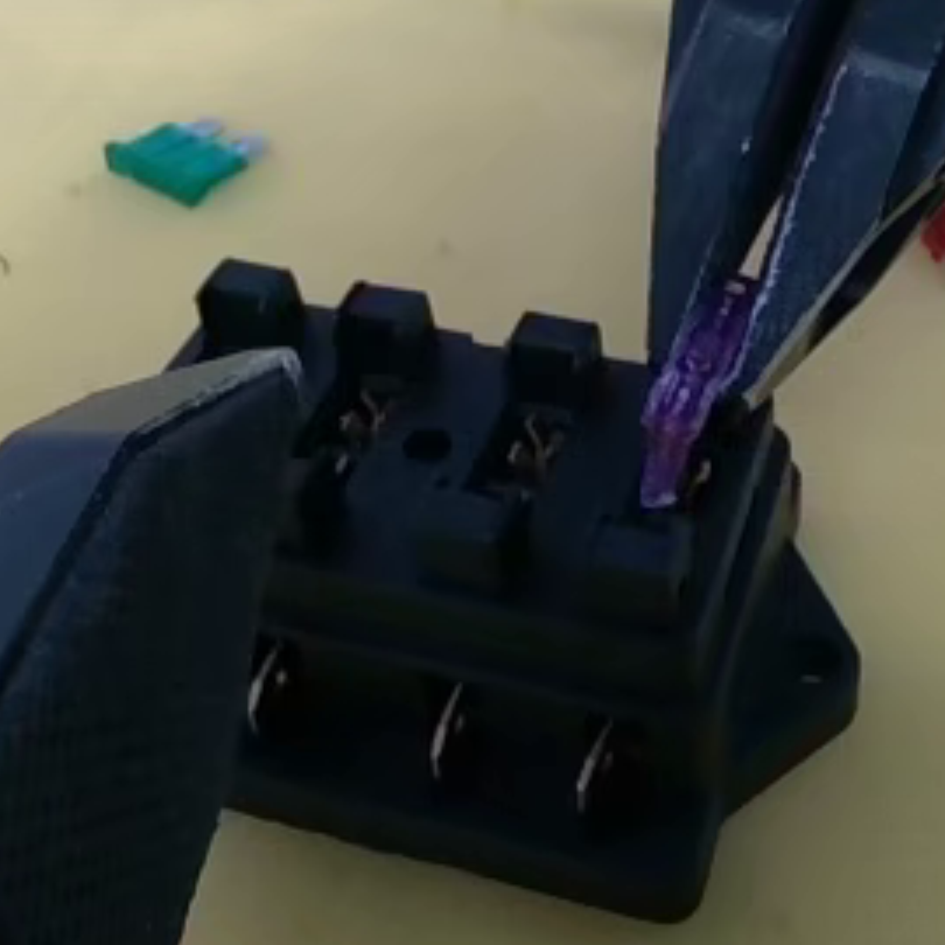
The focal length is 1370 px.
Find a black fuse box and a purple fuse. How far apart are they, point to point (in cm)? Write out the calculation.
Black fuse box: pixel (526, 677), depth ≈ 12.5 cm
Purple fuse: pixel (705, 351), depth ≈ 12.1 cm
Offset across the image ≈ 3.4 cm
Depth offset = 12.5 - 12.1 = 0.4 cm
Straight-line distance = √(offset across the image² + depth offset²) = √(3.4² + 0.4²) = 3.4 cm
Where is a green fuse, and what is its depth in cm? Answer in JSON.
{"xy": [187, 159], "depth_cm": 22.4}
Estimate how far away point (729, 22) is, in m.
0.12
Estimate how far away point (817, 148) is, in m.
0.12
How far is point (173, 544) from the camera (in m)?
0.08
